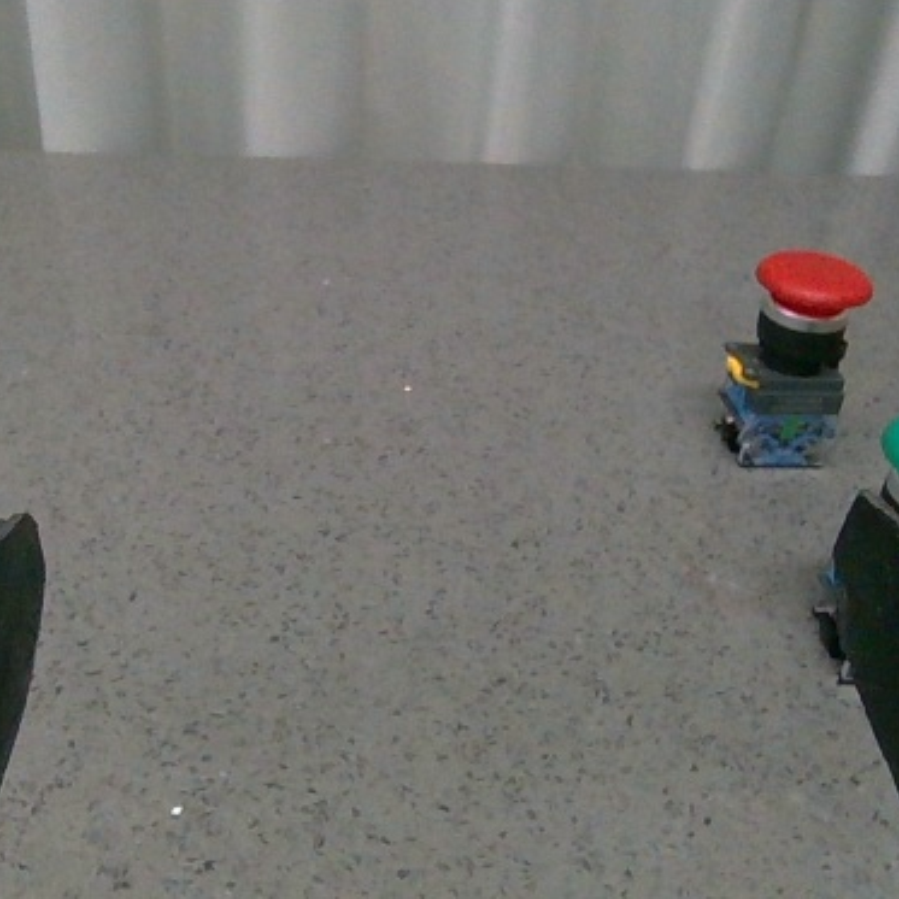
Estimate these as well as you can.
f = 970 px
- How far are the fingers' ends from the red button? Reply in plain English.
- The fingertips are 11.1 inches from the red button.
